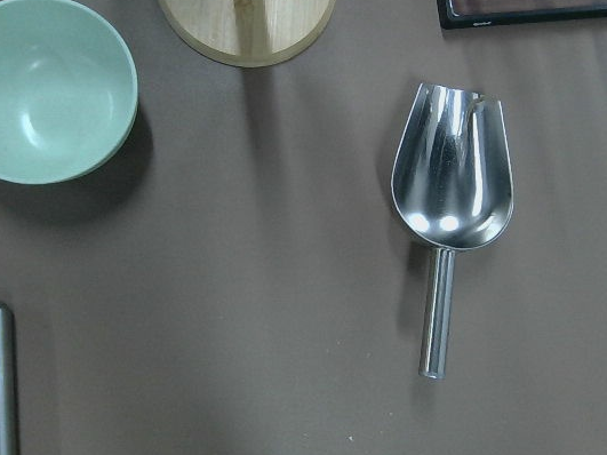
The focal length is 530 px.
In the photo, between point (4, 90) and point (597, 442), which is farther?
point (597, 442)

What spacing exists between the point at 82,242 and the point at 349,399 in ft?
0.798

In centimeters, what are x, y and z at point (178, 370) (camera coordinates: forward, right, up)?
(41.5, -9.7, -11.1)

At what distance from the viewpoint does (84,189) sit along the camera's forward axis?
1.381 feet

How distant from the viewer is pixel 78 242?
1.369 feet

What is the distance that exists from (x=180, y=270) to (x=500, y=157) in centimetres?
27.0

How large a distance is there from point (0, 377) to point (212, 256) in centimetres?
17.3

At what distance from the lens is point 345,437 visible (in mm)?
421

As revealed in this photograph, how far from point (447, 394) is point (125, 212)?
0.298 m

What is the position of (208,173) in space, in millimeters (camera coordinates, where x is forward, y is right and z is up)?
(429, -77, 44)

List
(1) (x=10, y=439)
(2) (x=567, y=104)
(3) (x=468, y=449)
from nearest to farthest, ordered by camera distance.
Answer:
(1) (x=10, y=439) → (3) (x=468, y=449) → (2) (x=567, y=104)

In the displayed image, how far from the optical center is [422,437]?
0.425 m

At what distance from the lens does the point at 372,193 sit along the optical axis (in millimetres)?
438

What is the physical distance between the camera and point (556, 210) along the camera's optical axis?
449 millimetres

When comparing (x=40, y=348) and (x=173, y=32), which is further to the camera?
(x=173, y=32)

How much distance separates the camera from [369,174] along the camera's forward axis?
1.442ft

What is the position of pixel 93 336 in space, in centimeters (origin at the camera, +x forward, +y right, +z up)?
(41.3, -16.2, -8.4)

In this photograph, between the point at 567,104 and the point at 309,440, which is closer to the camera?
the point at 309,440

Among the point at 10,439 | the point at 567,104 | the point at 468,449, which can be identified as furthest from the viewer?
the point at 567,104

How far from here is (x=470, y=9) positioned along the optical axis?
17.74 inches

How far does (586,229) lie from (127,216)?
0.385 metres

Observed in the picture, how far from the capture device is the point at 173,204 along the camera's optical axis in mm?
425

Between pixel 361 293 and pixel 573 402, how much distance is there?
20.0cm
